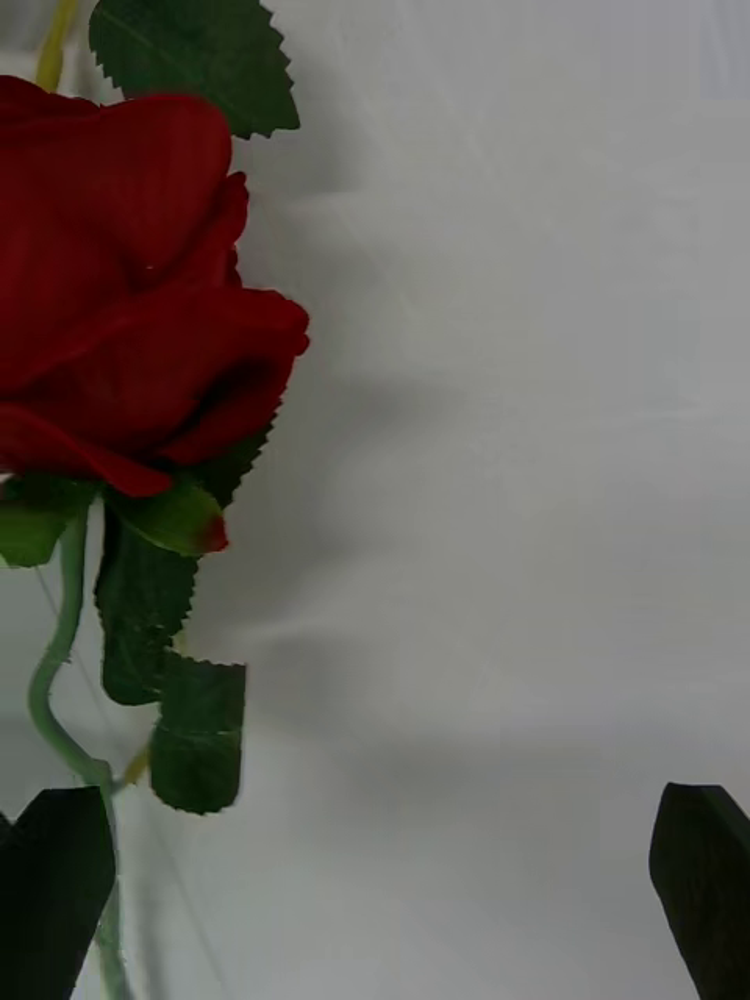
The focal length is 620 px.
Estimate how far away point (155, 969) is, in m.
0.200
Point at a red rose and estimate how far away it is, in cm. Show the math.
Position in the image: (125, 321)
Edge pixels: (153, 97), (153, 492)
Apparent size = 492 − 97 = 395 px
Physical size ≈ 6.0 cm
Distance from the camera = focal length × physical size / apparent size = 620 × 6.0 / 395 = 9.4 cm
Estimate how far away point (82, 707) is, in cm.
17.0
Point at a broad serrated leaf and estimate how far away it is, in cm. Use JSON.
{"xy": [235, 57], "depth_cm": 10.6}
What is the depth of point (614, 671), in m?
0.163
